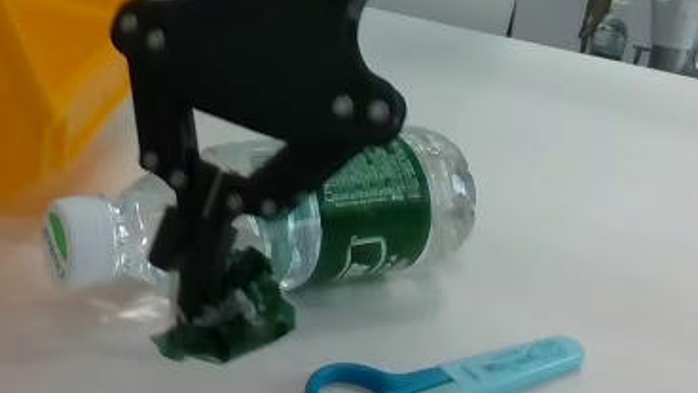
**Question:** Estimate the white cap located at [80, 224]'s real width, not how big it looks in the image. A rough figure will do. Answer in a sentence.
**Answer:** To fit around the white cap located at [80, 224], the fingers should spread 1 in.

